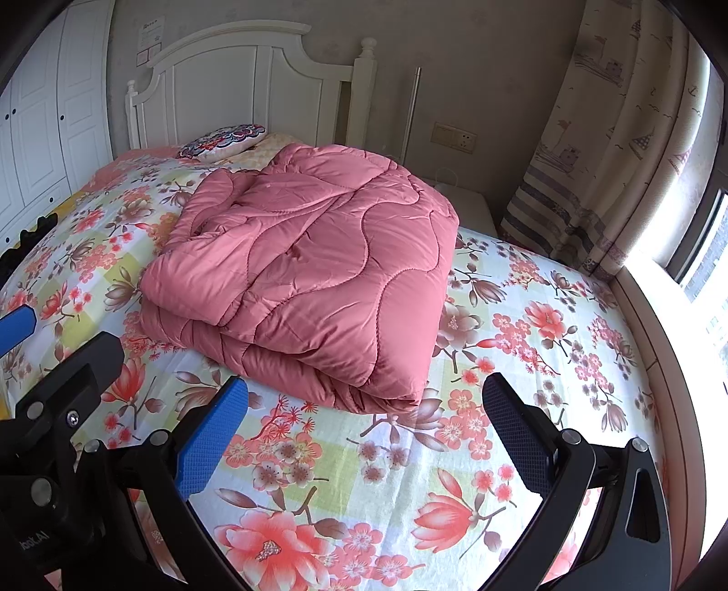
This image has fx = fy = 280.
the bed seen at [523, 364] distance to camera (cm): 29.8
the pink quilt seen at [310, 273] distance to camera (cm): 18.4
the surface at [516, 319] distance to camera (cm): 35.2
